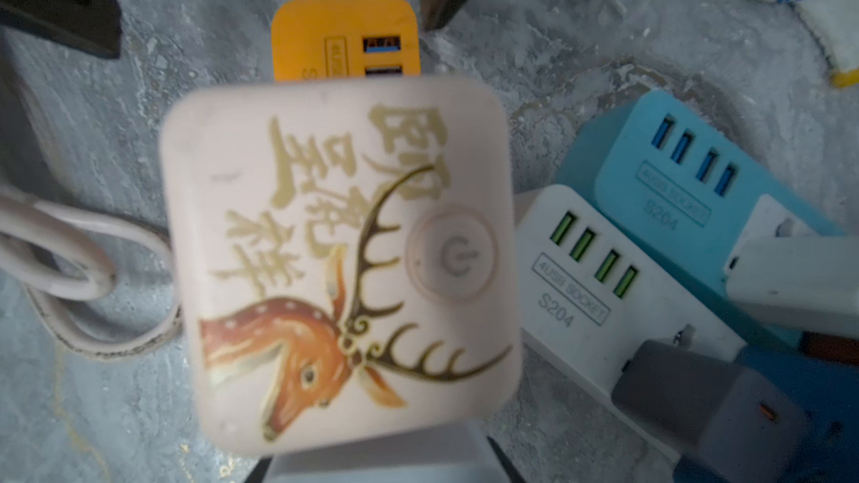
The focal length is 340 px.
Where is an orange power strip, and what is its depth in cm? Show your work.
Position in the image: (344, 37)
Edge pixels: (271, 40), (418, 33)
Size in the image = sqrt((418 - 271)**2 + (40 - 33)**2) = 147 px
Actual size ~ 4.9 cm
Distance = focal length * actual size / size in the image = 340 * 4.9 / 147 = 11.3 cm
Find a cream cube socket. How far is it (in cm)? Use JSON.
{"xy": [341, 266], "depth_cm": 5.5}
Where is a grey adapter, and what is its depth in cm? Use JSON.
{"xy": [708, 420], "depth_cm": 9.8}
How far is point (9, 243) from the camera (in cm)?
11.9
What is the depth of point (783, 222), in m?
0.135
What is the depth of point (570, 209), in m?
0.126
